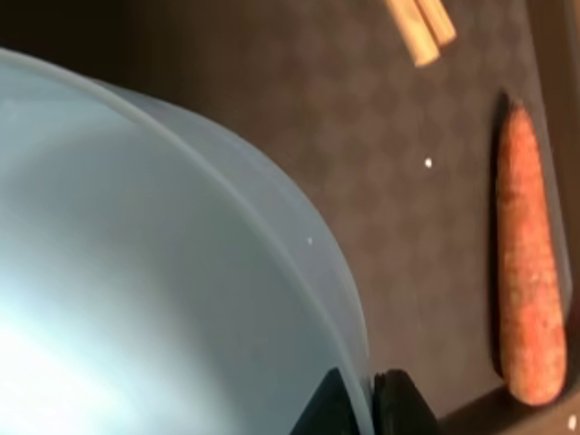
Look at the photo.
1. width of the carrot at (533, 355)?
I'd say 21 mm.
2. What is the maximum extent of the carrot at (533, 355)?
Somewhere around 124 mm.
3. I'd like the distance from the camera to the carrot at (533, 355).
250 mm.
